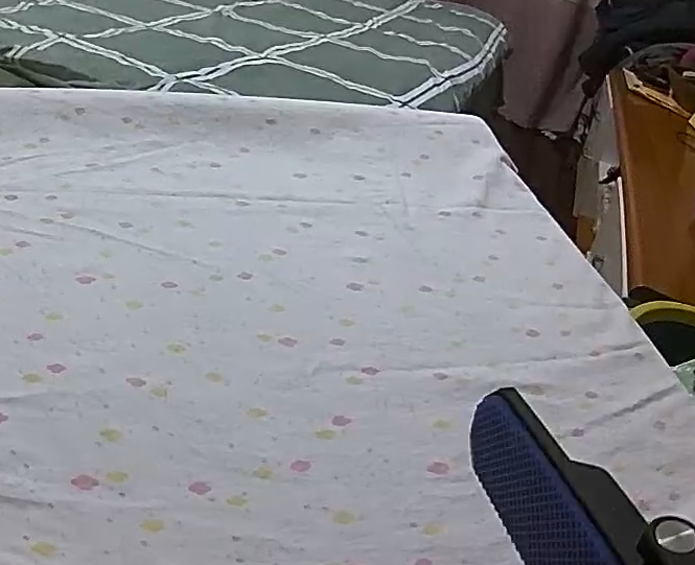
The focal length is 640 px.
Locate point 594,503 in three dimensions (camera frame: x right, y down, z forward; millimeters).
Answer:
(37, 32, 86)

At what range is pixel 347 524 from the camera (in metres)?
0.283

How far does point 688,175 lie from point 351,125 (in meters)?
1.160

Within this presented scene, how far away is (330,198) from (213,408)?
0.803 feet

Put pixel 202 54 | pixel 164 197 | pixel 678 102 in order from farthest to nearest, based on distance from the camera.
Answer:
pixel 678 102
pixel 202 54
pixel 164 197

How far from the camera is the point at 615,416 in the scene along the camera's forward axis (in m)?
0.382

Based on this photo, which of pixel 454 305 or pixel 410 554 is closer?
pixel 410 554

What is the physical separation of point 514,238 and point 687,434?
0.224 m

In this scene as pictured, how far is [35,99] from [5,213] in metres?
0.158

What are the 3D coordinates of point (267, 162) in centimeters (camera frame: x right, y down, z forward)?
(-6.8, -10.3, 54.2)

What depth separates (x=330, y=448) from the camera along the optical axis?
0.316 m

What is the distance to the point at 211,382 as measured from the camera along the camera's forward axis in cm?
33.1

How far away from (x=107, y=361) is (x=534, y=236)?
374 mm

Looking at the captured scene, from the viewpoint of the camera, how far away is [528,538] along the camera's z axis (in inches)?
3.78

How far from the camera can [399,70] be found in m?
1.465

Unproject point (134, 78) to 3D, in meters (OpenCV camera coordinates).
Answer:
(-0.386, -0.377, 1.096)

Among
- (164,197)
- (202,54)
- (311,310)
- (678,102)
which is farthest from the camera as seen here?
(678,102)

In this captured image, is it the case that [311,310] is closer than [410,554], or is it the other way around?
[410,554]

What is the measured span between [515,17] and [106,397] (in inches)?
122.56

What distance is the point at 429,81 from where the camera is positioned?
144.2 cm

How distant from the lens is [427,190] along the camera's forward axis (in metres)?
0.565

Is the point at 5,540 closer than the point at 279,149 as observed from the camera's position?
Yes

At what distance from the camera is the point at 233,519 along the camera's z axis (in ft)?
0.886
